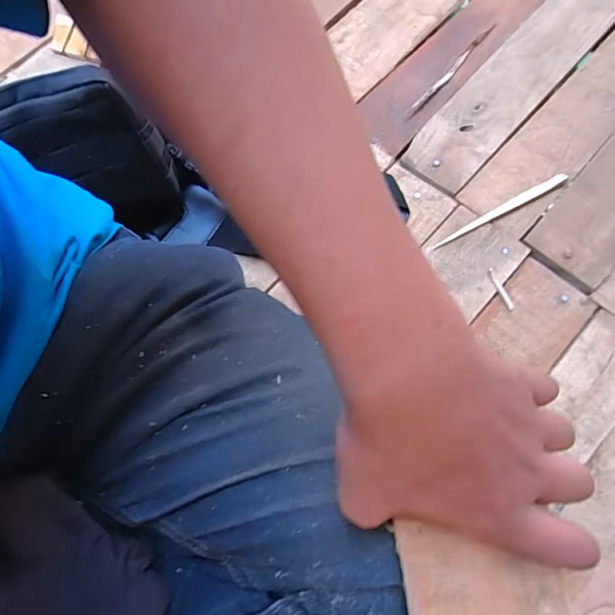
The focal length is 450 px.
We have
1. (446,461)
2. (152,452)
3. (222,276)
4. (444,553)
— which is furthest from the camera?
(222,276)

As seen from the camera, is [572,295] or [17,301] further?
[572,295]

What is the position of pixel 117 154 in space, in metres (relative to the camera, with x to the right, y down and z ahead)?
(-0.177, -0.142, 0.421)

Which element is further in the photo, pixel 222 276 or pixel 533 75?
pixel 533 75

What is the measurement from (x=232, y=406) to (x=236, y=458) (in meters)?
0.027

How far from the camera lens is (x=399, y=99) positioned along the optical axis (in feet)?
1.807

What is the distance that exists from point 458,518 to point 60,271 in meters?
0.271

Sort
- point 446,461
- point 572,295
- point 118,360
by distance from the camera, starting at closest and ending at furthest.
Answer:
1. point 446,461
2. point 118,360
3. point 572,295

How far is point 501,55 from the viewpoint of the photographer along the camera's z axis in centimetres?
56.5

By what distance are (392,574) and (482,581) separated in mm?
39

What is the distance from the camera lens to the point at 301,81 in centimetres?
13.9

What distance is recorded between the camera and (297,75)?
138mm

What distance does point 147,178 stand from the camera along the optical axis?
44.6cm

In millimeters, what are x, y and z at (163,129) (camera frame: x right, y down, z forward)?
(-50, -61, 155)

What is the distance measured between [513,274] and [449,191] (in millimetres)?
118

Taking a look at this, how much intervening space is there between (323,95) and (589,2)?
2.150 ft

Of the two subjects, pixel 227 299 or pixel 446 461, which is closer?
pixel 446 461

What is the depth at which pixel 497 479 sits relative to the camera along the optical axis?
0.595 ft

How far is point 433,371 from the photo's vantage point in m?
0.153

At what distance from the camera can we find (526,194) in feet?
1.668

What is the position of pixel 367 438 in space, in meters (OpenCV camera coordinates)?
(0.023, 0.049, 0.169)

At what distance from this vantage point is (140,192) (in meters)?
0.454

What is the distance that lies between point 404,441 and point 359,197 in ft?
0.287
